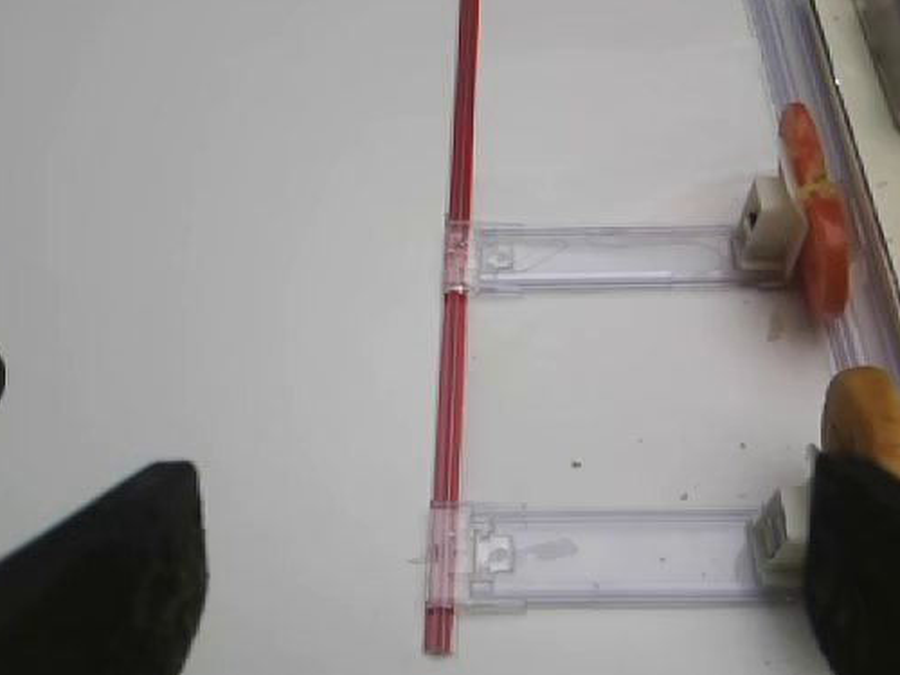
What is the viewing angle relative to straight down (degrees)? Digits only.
32
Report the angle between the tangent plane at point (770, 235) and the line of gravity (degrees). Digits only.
1
